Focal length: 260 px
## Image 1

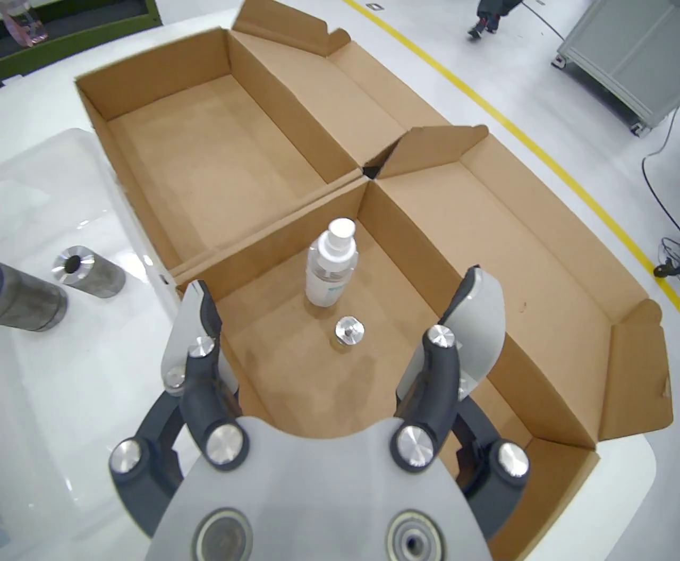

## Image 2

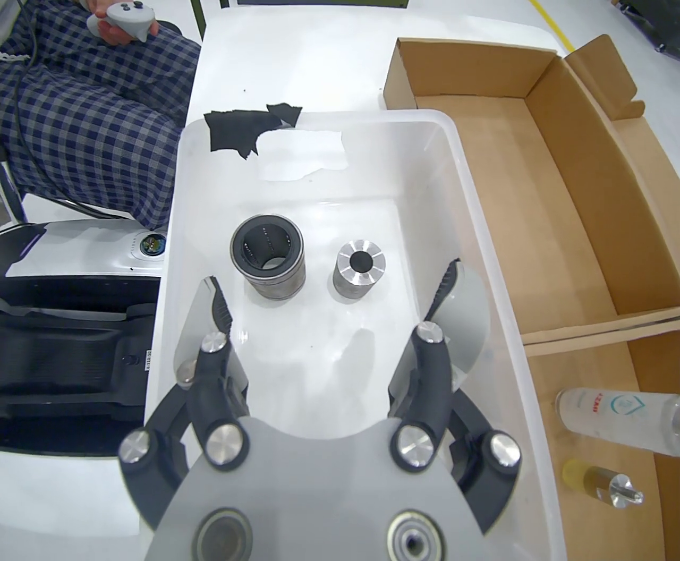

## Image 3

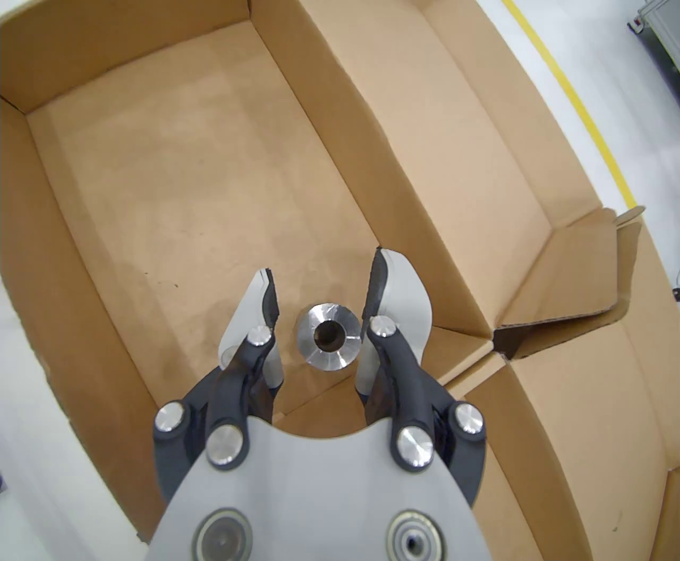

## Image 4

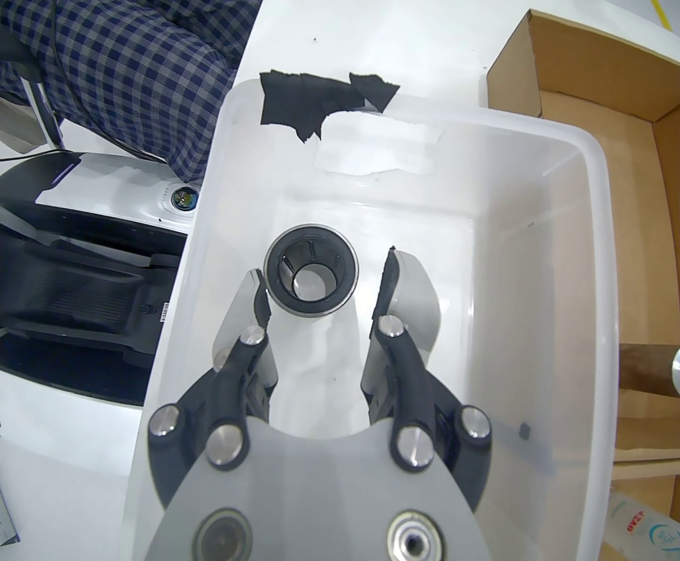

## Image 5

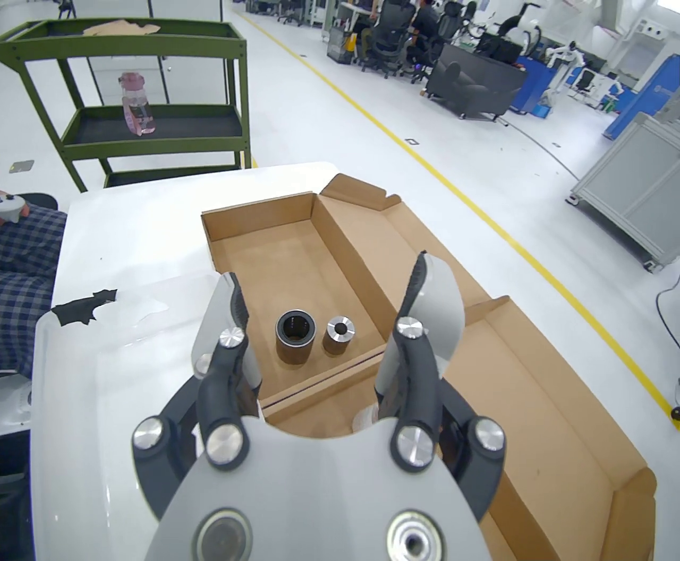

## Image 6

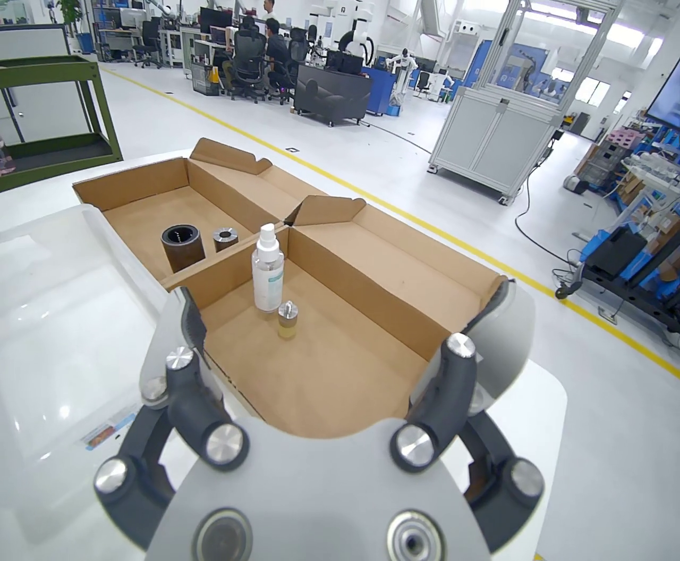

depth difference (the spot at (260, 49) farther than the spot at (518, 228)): 45 inches
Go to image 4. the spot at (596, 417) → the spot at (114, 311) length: 26 inches
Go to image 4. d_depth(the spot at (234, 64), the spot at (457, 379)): 7 inches
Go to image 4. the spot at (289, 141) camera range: 6 inches
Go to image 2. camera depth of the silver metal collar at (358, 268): 8 inches
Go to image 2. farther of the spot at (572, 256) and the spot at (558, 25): the spot at (558, 25)
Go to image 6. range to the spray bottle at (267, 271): 12 inches
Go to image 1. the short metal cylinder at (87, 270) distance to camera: 9 inches
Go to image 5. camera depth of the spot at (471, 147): 93 inches
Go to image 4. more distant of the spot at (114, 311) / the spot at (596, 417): the spot at (114, 311)
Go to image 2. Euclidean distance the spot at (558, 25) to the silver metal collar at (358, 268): 103 inches
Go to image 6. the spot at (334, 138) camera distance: 116 inches
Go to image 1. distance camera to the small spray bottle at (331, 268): 7 inches
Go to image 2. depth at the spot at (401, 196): 10 inches
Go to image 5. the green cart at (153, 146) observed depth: 34 inches
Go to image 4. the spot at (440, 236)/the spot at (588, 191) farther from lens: the spot at (440, 236)
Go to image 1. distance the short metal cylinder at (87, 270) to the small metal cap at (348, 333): 10 inches
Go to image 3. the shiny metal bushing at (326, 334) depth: 6 inches
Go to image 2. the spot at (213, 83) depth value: 13 inches
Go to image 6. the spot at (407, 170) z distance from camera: 100 inches
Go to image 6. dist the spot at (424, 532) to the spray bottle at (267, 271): 11 inches
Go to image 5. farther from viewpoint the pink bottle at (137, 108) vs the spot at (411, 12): the spot at (411, 12)
